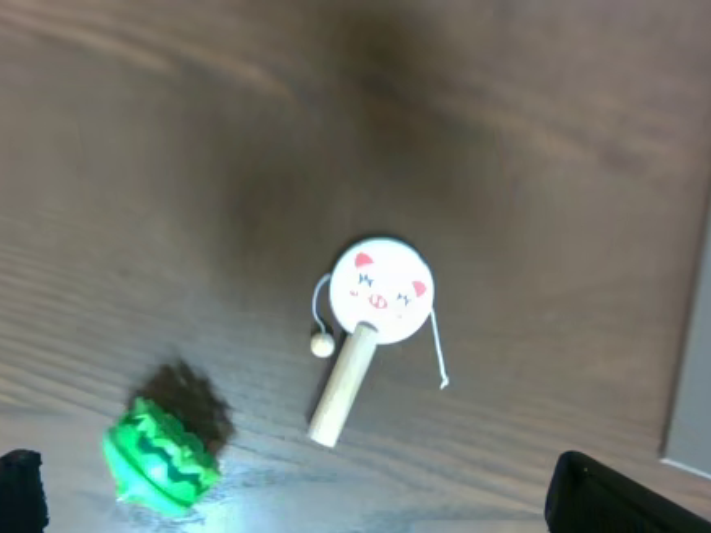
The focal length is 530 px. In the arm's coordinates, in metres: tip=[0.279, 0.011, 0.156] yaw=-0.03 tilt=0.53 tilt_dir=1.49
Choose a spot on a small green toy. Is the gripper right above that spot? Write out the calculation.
Small green toy: at (160, 460)
Where the gripper would land: (275, 387)
Offset right in the picture ≈ -0.047 m
Offset up in the picture ≈ -0.025 m
Picture right, in the arm's axes = (cos(yaw), sin(yaw)) = (cos(-0.03), sin(-0.03)) = (1.000, -0.030)
Picture up, in the arm's axes = (-sin(yaw), cos(yaw)) = (0.030, 1.000)
Move = offset right · picture right + offset up · picture up = -0.047 · (1.000, -0.030) + (-0.025) · (0.030, 1.000) = (-0.048, -0.024) m
New position = tip + move = (0.279, 0.011) + (-0.048, -0.024) = (0.231, -0.013) m
Distance to move = √((-0.048)² + (-0.024)²) = 0.054 m
Lined up (within 0.02 m)? 0.054 ≥ 0.02, so no
